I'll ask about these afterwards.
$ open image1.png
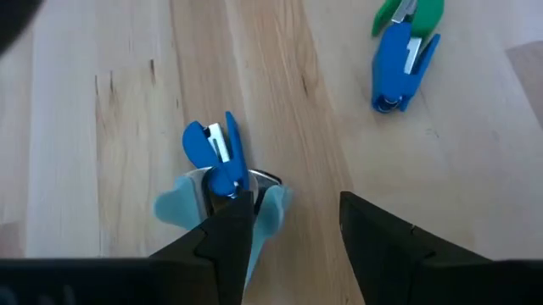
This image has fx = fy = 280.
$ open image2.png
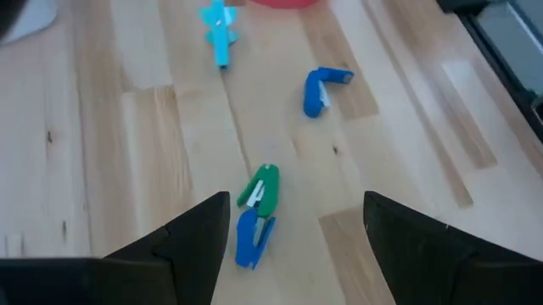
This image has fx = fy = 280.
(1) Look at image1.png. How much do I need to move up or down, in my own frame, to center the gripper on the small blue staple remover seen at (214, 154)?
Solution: 1.3 cm up
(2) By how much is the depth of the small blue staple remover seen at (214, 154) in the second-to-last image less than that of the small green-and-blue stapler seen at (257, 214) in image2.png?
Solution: 7.1 cm
